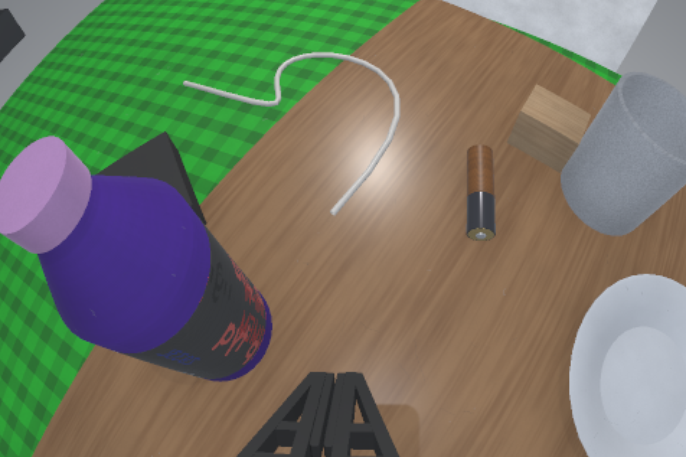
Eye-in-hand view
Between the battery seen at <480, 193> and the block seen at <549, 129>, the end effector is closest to the battery.
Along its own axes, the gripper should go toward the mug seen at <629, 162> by 15.5 cm right and 7.0 cm up.
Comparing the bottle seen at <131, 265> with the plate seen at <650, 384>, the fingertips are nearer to the bottle.
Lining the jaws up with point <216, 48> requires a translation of 14.6 cm left and 18.2 cm up.
